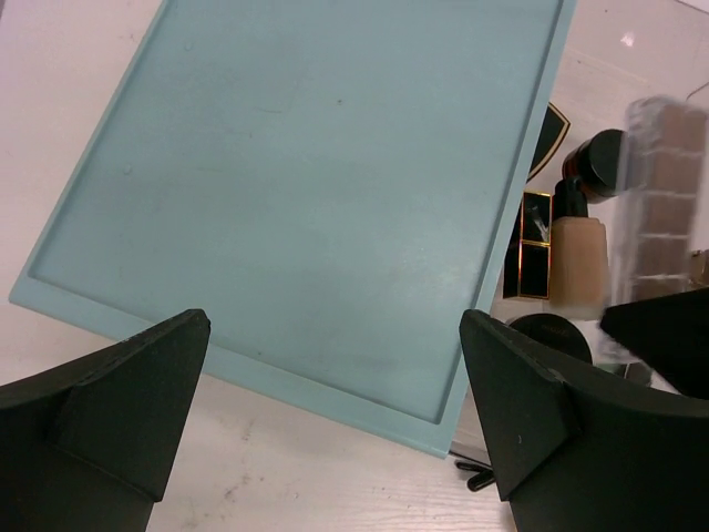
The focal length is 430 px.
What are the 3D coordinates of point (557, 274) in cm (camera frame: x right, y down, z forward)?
(13.4, 0.1, 28.9)

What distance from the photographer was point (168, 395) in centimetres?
11.6

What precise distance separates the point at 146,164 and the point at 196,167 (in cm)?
2.7

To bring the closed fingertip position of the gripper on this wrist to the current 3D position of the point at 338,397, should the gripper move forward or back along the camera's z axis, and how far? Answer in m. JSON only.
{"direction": "forward", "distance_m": 0.063}

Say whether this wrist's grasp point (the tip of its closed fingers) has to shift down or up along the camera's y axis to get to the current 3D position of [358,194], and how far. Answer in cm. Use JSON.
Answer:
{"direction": "up", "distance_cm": 5.9}

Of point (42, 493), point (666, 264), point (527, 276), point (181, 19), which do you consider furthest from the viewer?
point (527, 276)

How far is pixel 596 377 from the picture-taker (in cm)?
8.7

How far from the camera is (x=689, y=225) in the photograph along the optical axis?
0.725ft

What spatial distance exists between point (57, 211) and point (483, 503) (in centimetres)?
37.3

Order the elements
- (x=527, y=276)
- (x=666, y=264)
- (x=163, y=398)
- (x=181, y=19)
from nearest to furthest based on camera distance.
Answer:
(x=163, y=398) < (x=666, y=264) < (x=181, y=19) < (x=527, y=276)

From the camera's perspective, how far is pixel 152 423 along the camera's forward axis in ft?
0.350

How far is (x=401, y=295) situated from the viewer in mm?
227

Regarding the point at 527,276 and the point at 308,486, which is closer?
the point at 527,276

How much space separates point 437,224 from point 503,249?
38mm

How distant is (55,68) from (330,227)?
1.201ft

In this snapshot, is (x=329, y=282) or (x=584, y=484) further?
(x=329, y=282)

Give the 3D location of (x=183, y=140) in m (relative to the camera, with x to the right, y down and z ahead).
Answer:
(-0.095, -0.072, 0.236)

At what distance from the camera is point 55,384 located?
8.2 centimetres

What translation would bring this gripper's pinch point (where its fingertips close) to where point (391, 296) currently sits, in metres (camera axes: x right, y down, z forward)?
(0.024, -0.004, 0.077)

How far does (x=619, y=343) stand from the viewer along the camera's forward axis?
206 millimetres

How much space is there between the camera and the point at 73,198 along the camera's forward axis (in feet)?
0.739

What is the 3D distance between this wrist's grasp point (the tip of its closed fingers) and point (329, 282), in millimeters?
78

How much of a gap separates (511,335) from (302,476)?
0.296 m

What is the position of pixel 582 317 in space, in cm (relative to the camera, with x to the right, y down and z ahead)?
(14.9, 3.0, 28.6)

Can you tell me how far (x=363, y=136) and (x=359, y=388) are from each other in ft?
0.449

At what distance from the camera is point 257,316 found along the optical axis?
22.0cm

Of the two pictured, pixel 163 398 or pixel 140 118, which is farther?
pixel 140 118
